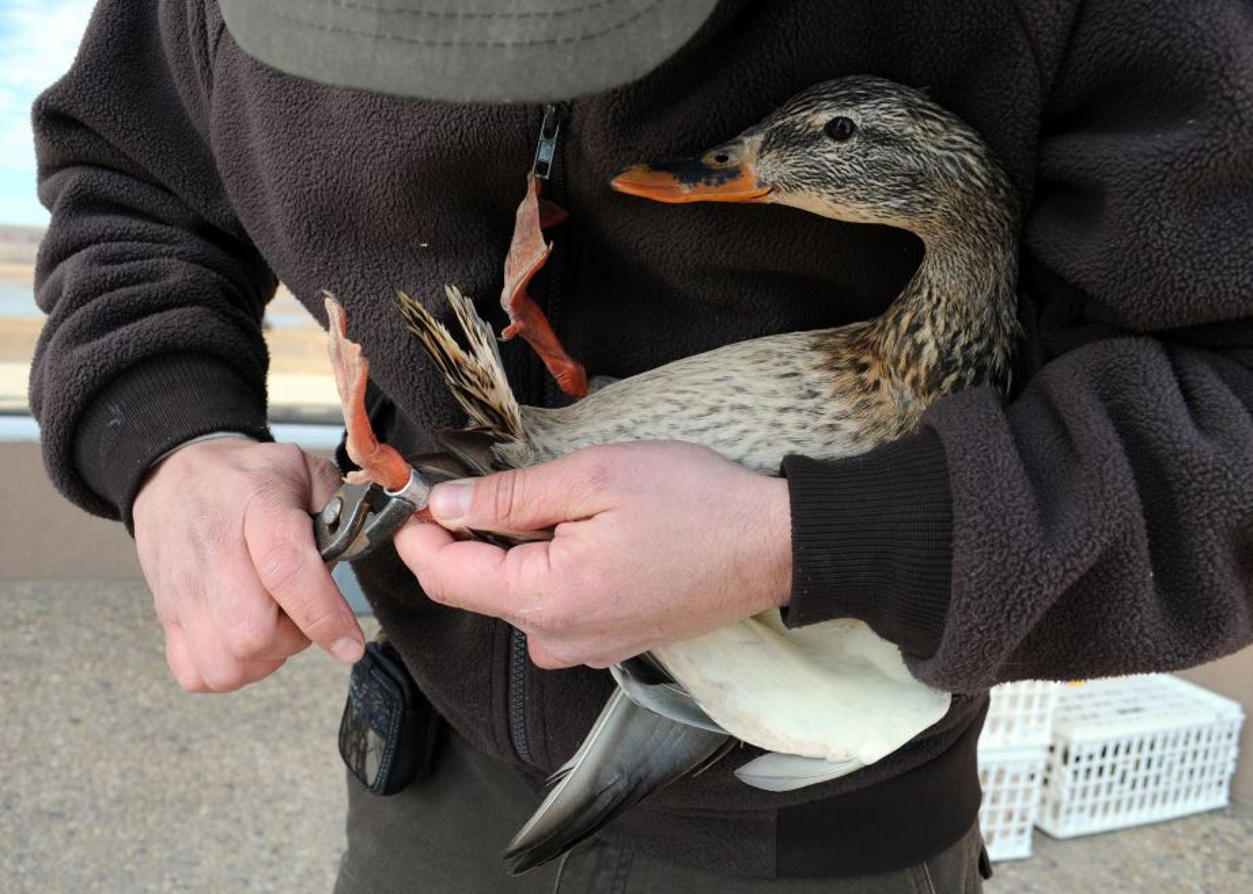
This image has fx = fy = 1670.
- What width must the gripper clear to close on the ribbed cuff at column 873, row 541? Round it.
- 9 cm.
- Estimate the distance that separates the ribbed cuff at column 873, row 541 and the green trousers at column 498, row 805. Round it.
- 37 cm.
